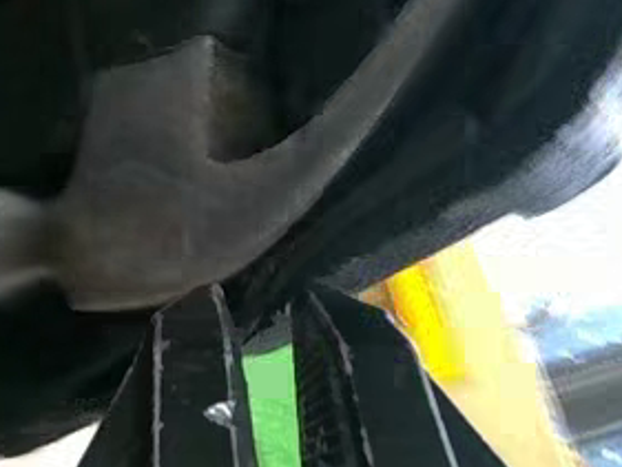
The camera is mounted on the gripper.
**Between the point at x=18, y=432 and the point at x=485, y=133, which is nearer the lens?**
the point at x=485, y=133

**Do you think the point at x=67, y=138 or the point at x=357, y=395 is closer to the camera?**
the point at x=357, y=395

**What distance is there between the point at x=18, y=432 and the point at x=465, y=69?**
8.3 centimetres

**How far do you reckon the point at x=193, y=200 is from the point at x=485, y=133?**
3.6 centimetres

